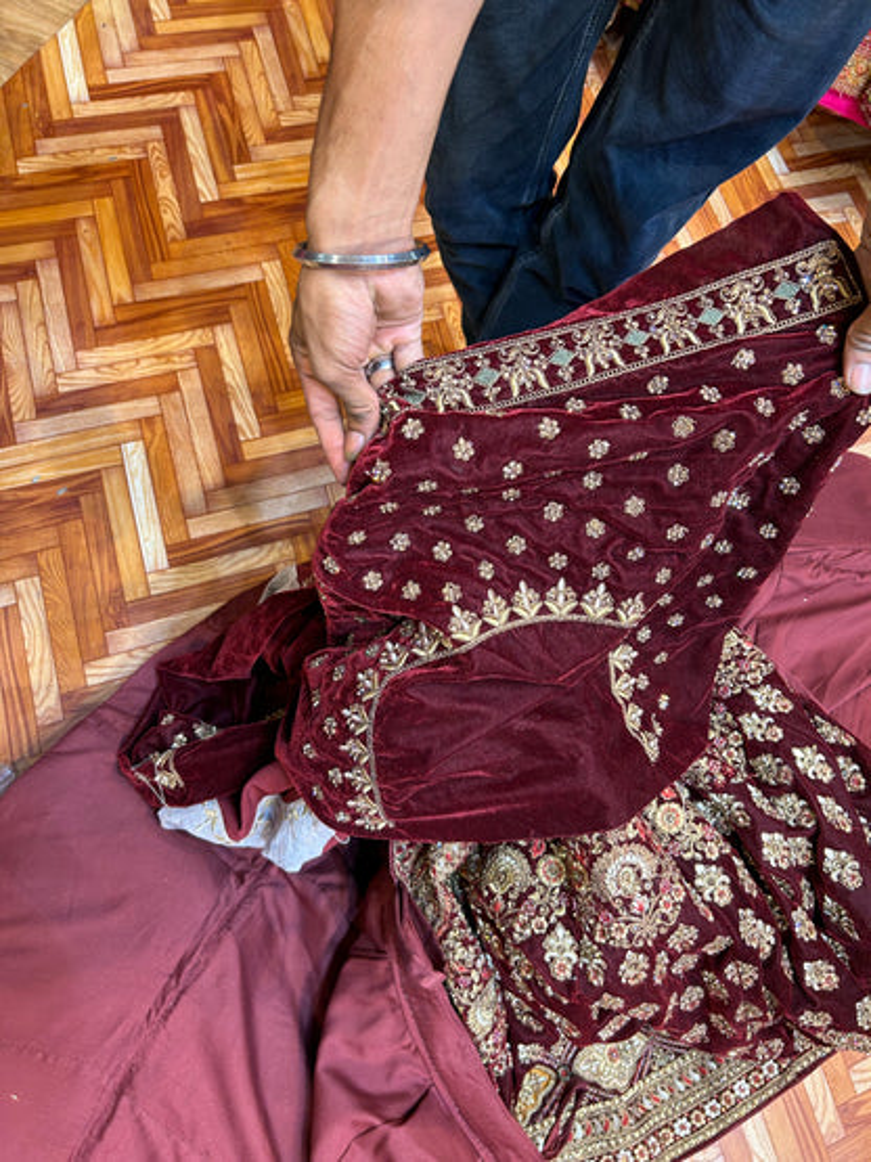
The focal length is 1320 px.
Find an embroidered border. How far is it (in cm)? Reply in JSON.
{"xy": [633, 338], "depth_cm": 69.7}
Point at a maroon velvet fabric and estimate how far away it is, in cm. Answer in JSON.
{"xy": [574, 545], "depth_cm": 71.7}
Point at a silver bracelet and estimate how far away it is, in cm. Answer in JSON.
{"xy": [361, 258], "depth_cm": 67.8}
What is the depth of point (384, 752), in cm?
74.6
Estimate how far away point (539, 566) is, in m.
0.72
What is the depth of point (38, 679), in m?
1.00
